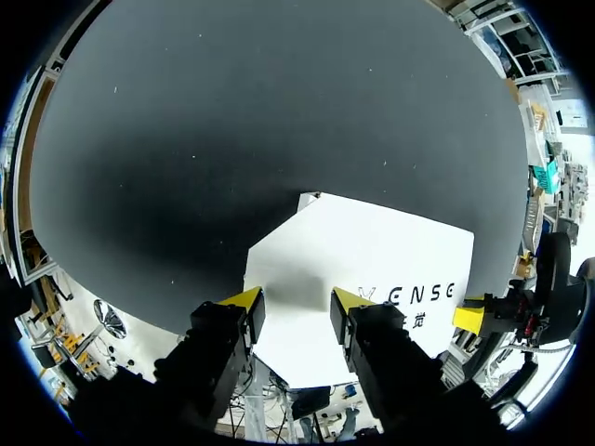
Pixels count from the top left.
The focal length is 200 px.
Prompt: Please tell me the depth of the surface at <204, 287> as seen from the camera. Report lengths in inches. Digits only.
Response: 6.1

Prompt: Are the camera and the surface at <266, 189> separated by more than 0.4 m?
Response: No.

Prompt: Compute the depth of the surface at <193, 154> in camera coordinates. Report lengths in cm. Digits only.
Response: 14.0

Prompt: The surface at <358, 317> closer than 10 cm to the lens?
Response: Yes.

